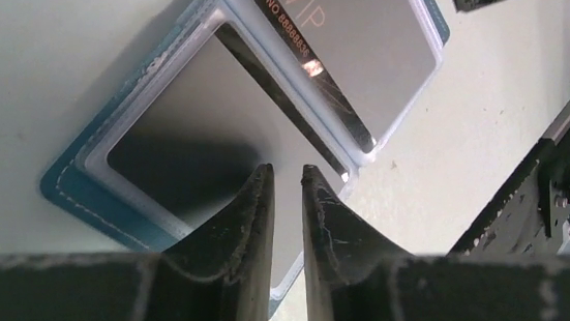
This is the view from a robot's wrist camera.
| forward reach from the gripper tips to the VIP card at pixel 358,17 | 2.2in |
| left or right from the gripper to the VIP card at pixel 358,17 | Right |
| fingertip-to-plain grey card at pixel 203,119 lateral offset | Left by 1.0in |
